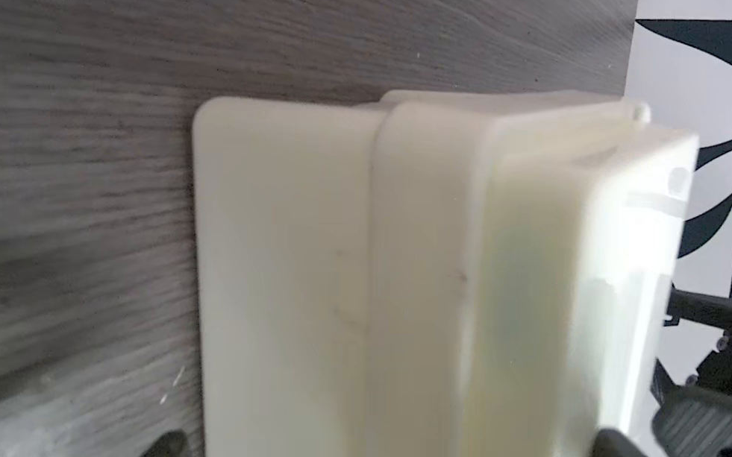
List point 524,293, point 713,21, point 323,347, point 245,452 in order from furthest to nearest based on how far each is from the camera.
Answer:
point 713,21
point 245,452
point 323,347
point 524,293

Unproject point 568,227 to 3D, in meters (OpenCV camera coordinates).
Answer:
(0.028, -0.001, 0.069)

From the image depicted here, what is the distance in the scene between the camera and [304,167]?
0.301ft

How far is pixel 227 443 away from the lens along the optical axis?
0.417ft

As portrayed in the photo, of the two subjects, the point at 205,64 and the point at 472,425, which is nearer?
the point at 472,425

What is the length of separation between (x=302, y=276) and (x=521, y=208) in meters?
0.045

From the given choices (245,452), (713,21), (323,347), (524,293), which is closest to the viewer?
(524,293)

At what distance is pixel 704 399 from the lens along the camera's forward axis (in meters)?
0.128

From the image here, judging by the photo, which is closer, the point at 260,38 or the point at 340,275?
the point at 340,275

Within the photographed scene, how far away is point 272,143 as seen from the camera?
0.095 metres

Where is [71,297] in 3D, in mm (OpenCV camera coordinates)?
(-58, 12, 103)

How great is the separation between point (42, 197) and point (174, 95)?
0.107 feet

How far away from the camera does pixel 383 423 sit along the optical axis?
95 millimetres

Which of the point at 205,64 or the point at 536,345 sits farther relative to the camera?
the point at 205,64

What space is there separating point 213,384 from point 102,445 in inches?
0.99

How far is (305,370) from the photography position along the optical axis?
0.105 meters

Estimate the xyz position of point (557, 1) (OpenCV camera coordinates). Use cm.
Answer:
(12.3, -13.7, 30.6)

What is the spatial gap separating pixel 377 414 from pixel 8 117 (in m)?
0.081

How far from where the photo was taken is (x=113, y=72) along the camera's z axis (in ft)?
0.322

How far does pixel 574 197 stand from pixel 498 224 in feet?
0.037

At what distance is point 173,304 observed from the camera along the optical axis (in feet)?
0.402

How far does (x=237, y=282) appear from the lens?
0.111 metres

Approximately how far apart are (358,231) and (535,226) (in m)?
0.030
